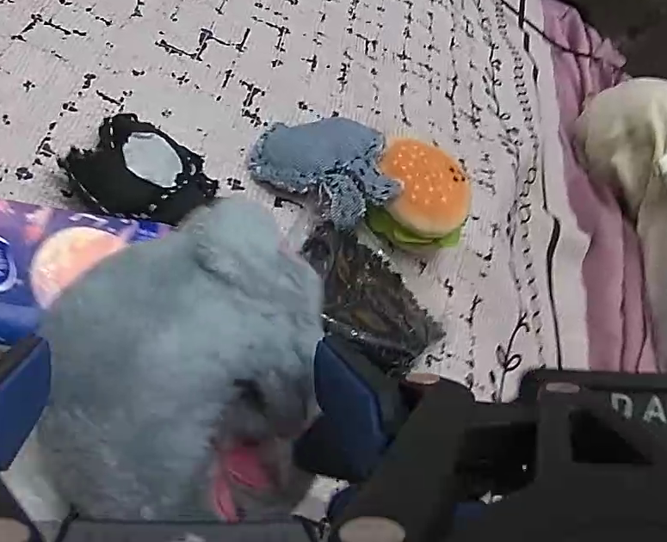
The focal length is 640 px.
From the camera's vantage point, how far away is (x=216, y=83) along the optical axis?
30.3 cm

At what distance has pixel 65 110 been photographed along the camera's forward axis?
251mm

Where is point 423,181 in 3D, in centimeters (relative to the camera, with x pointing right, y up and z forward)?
(4.2, 4.0, 28.9)

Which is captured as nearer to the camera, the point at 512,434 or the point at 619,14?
the point at 512,434

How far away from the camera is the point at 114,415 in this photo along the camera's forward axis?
129mm

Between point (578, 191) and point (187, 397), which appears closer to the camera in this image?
point (187, 397)

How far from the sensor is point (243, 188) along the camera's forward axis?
0.914ft

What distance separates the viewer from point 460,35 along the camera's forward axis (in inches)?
18.25

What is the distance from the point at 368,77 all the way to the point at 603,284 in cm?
20.6

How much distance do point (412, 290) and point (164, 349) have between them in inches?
7.11

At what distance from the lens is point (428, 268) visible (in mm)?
310

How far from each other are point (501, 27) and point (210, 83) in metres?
0.360

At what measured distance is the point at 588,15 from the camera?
105.1cm

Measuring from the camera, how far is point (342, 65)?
1.169 ft

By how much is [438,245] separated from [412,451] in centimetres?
21.5

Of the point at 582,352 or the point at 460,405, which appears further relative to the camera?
the point at 582,352

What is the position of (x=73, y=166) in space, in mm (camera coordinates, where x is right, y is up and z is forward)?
(-96, 39, 223)

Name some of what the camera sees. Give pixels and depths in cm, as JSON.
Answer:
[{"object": "blue tissue pack", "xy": [12, 276], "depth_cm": 18.6}, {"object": "dark plastic bag", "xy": [373, 311], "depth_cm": 25.6}, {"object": "grey-blue plush toy", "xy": [184, 336], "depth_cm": 13.6}, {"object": "burger plush", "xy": [421, 190], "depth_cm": 28.5}, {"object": "black pouch", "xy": [141, 169], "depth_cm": 23.4}]
